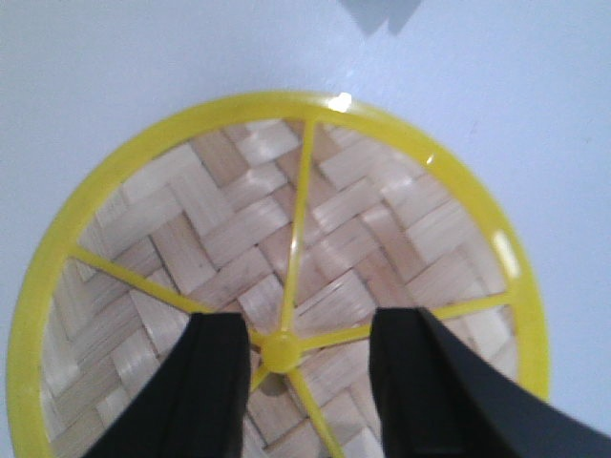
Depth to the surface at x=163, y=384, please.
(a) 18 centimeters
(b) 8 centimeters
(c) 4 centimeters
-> b
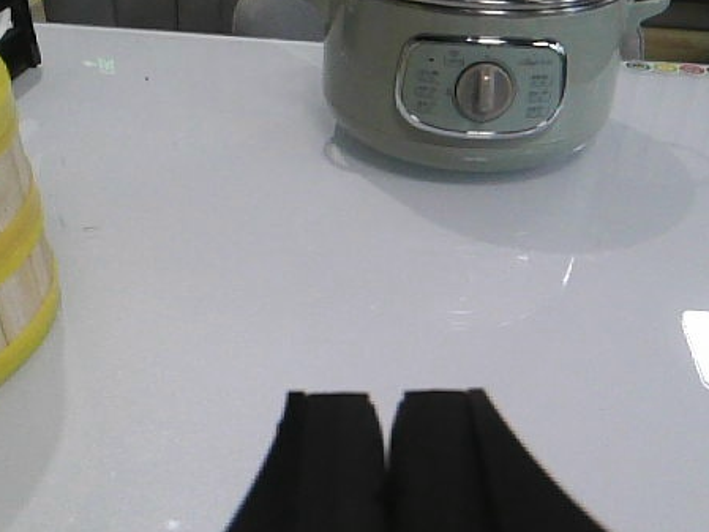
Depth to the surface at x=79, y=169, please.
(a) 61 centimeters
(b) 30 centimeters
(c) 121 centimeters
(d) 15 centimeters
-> a
